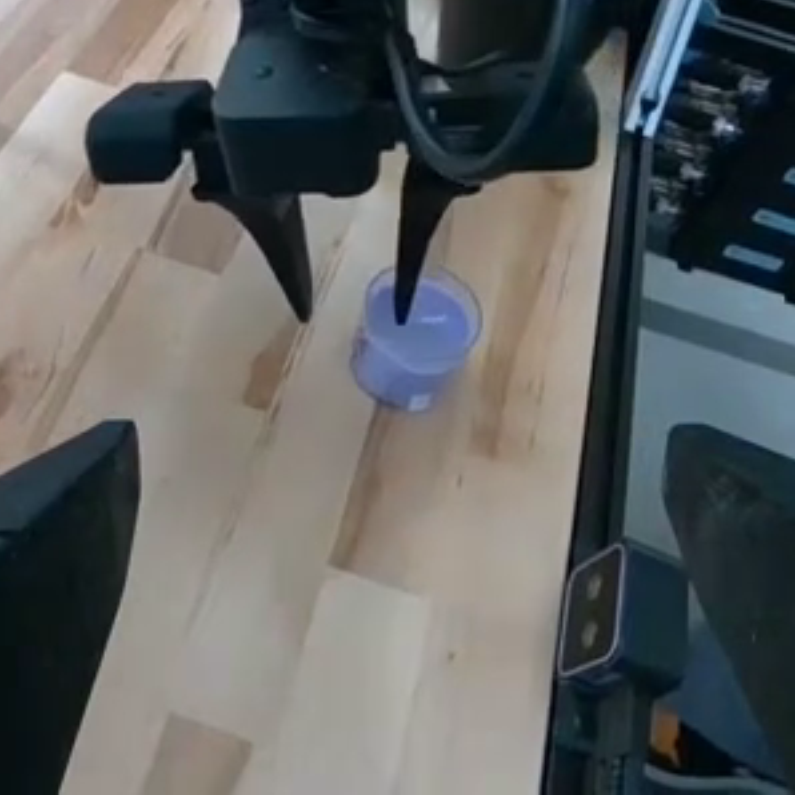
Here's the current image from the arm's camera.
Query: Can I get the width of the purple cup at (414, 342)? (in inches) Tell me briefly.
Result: Width-wise, the purple cup at (414, 342) comes in at 1.9 inches.
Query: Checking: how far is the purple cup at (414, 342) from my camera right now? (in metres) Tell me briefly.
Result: The distance between the lens and the purple cup at (414, 342) is 0.372 metres.
